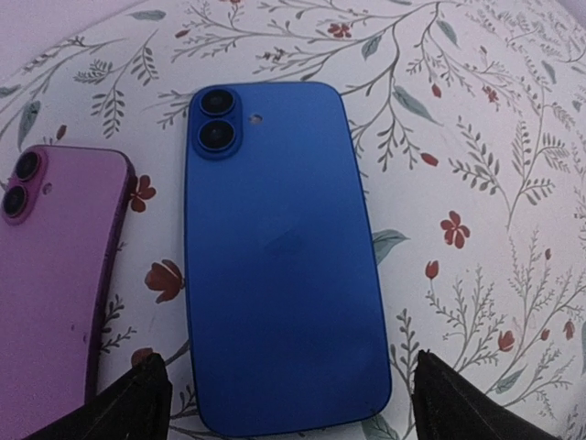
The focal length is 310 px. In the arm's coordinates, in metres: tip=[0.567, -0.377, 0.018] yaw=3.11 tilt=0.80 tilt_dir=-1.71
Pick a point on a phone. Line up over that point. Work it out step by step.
Phone: pixel (289, 352)
Going straight down, the gripper lands at: (289, 370)
Offset right in the picture ≈ 0.000 m
Offset up in the picture ≈ 0.007 m
Picture right, in the arm's axes = (cos(yaw), sin(yaw)) = (cos(3.11), sin(3.11)) = (-1.000, 0.032)
Picture up, in the arm's axes = (-sin(yaw), cos(yaw)) = (-0.032, -1.000)
Move = offset right · picture right + offset up · picture up = 0.000 · (-1.000, 0.032) + 0.007 · (-0.032, -1.000) = (0.000, -0.007) m
Goal = tip + move = (0.567, -0.377) + (0.000, -0.007) = (0.567, -0.384) m
Distance to move = √(0.000² + (-0.007)²) = 0.007 m
Lined up to begin with (within 0.02 m)? 0.007 < 0.02, so yes
